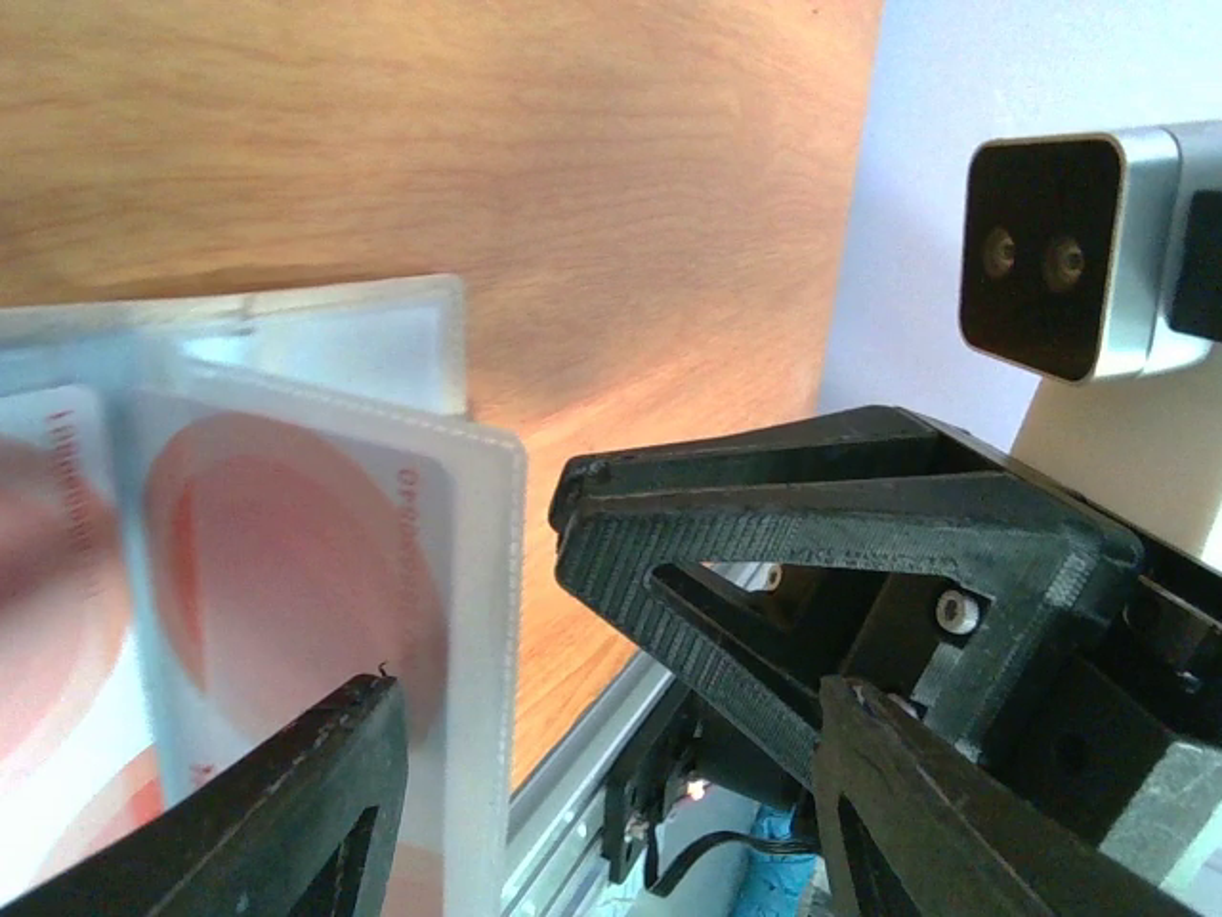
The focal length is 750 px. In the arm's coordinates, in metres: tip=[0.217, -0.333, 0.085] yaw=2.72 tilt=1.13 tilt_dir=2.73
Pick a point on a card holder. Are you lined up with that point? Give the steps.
Card holder: at (291, 533)
Going straight down, the gripper lands at: (199, 565)
Offset right in the picture ≈ -0.007 m, after correcting for the viewing angle (in raw pixels, the point is right of the landing spot)
Offset up in the picture ≈ 0.020 m
Picture right, in the arm's axes = (cos(yaw), sin(yaw)) = (cos(2.72), sin(2.72)) = (-0.912, 0.409)
Picture up, in the arm's axes = (-sin(yaw), cos(yaw)) = (-0.409, -0.912)
Move = offset right × picture right + offset up × picture up = -0.007 × (-0.912, 0.409) + 0.020 × (-0.409, -0.912) = (-0.002, -0.021) m
New position = tip + move = (0.217, -0.333) + (-0.002, -0.021) = (0.215, -0.354) m
Length of the move = √((-0.002)² + (-0.021)²) = 0.021 m
Lined up (within 0.02 m)? 0.021 ≥ 0.02, so no
